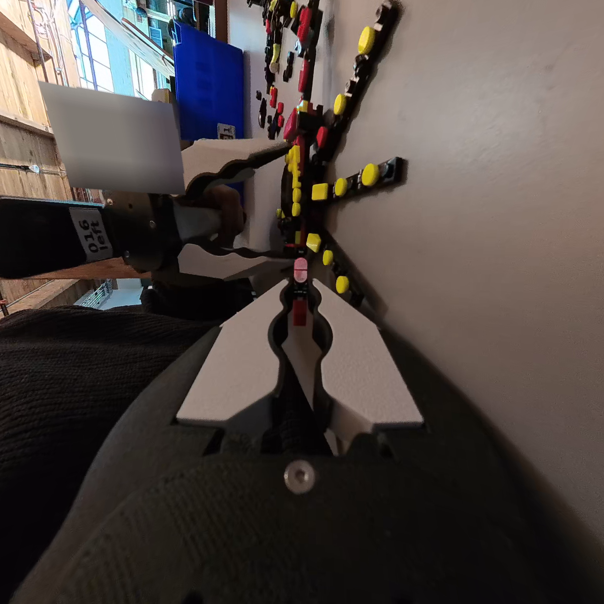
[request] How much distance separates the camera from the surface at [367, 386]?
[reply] 7 cm.
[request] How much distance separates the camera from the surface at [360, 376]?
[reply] 8 cm.
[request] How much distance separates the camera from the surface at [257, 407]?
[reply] 7 cm.
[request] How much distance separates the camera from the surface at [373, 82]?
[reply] 11 cm.
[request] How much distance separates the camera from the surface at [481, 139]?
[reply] 7 cm.
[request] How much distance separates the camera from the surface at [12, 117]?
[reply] 339 cm.
